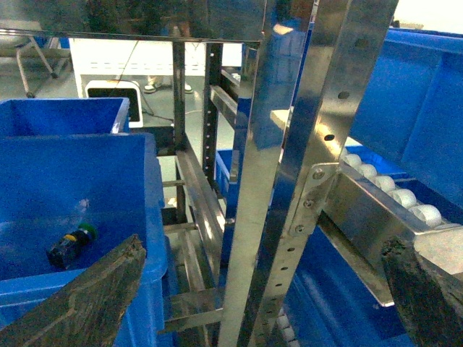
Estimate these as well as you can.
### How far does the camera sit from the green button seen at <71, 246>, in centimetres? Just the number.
47.9

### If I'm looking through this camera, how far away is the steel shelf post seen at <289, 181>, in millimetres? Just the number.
370

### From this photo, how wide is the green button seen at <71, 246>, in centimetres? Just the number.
4.0

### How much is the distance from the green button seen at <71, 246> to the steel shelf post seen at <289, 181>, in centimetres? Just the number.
37.6

